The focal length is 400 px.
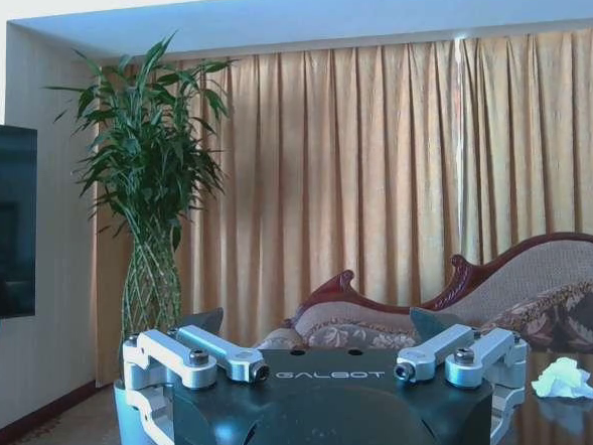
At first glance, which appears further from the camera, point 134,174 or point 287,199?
point 287,199

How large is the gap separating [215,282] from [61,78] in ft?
5.42

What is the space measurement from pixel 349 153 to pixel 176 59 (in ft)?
4.49

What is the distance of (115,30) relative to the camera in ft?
7.41

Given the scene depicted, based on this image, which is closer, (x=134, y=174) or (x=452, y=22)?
(x=134, y=174)

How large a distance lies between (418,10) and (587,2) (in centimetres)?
87.9

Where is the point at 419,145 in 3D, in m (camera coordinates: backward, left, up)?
(-2.570, -0.796, 0.499)

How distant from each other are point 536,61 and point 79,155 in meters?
3.06

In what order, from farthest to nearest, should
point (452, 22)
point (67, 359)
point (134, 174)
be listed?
point (67, 359) > point (452, 22) > point (134, 174)

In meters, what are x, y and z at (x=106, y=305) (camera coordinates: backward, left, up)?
(-2.813, 1.355, -0.592)

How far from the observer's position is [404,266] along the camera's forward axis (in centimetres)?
254.6

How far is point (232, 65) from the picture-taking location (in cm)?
272.7

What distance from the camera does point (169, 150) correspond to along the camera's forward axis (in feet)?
6.63

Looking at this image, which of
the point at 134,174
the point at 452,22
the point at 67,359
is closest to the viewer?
the point at 134,174

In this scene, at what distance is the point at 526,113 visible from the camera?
2519 millimetres

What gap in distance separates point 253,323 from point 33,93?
1952 millimetres

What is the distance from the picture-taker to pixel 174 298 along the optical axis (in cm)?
210.5

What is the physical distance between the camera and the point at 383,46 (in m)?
2.64

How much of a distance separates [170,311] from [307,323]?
0.71 metres

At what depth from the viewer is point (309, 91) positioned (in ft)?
8.86

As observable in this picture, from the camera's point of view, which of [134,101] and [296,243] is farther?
[296,243]

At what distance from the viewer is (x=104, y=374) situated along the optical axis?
2.81 metres

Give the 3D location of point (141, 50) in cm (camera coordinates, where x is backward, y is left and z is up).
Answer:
(-251.7, 98.7, 109.3)
